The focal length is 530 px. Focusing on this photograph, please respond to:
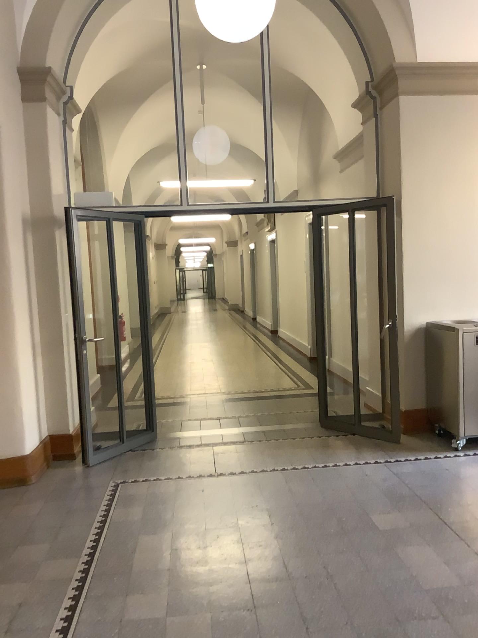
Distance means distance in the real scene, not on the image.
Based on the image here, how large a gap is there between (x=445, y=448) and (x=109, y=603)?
119 inches

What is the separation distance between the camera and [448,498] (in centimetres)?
342

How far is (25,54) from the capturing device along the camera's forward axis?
4.20 metres

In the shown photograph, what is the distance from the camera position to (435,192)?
4750mm

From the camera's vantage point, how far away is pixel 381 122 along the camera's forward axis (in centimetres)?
486

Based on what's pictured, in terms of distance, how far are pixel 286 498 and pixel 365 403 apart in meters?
1.58

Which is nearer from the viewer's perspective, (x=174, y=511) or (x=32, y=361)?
(x=174, y=511)

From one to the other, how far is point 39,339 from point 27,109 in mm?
1826

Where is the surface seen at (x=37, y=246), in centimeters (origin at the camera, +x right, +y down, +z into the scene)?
(-163, -53, 431)

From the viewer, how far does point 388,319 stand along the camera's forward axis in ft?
14.7

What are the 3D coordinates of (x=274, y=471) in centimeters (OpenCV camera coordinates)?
(27, 121, 403)

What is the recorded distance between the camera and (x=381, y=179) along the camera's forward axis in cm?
488

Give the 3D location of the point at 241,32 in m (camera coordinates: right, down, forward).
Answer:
(0.02, -1.60, 3.05)

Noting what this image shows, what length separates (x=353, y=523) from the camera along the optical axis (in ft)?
10.3

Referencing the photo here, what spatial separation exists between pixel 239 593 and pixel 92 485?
174cm

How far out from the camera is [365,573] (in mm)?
2625

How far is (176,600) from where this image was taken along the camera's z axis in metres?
2.47

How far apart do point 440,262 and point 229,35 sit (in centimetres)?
281

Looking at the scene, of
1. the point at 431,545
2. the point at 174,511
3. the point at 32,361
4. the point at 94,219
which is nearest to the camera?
the point at 431,545

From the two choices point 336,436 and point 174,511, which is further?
point 336,436

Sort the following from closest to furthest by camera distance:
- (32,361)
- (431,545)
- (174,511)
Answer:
1. (431,545)
2. (174,511)
3. (32,361)

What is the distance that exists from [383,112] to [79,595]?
4.44 metres

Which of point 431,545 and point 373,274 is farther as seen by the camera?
point 373,274
